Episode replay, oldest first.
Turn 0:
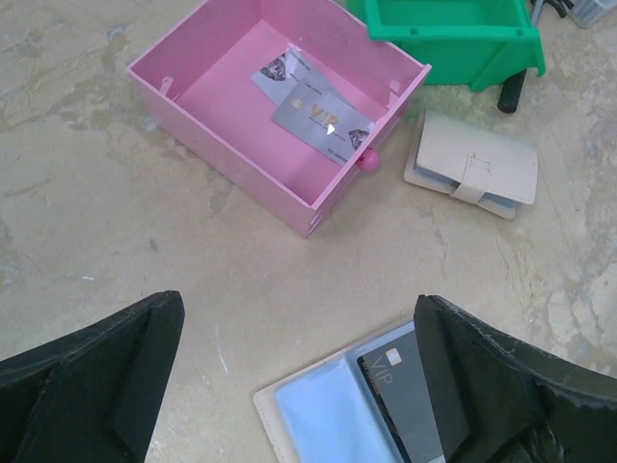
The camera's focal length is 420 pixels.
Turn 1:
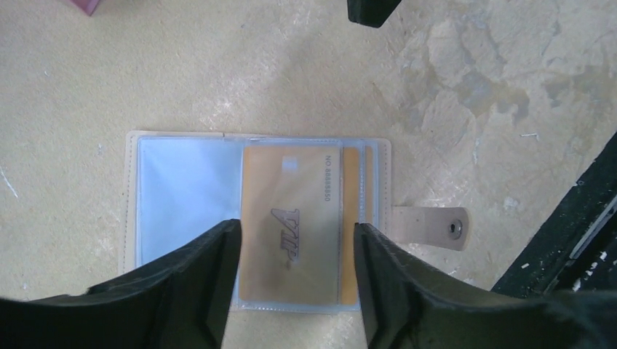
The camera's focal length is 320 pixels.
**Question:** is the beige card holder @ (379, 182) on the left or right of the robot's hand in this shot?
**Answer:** right

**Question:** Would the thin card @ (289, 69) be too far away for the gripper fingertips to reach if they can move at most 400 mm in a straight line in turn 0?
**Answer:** nope

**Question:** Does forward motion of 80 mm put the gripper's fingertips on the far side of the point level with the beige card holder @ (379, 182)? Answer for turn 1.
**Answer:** yep

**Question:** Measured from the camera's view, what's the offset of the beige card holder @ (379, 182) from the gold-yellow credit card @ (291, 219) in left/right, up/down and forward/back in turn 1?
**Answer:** 52 mm to the right, then 20 mm up, then 18 mm forward

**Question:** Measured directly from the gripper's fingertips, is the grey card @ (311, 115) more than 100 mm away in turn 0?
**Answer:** yep

